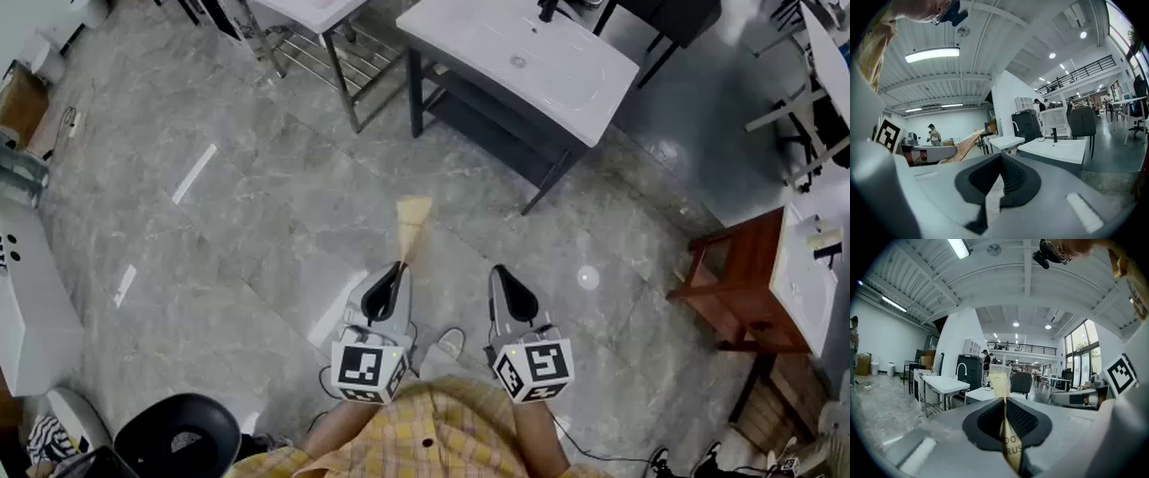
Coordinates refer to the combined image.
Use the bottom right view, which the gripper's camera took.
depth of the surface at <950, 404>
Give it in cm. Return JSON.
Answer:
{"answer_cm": 129.2}
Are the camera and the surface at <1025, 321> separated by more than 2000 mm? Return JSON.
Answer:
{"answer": true}
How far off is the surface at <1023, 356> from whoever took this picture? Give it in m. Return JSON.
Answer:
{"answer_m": 5.701}
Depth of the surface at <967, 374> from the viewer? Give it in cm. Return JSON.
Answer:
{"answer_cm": 151.2}
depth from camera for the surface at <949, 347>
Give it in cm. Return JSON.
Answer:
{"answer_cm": 137.3}
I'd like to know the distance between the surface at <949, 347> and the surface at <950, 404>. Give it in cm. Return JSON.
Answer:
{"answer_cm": 125.9}
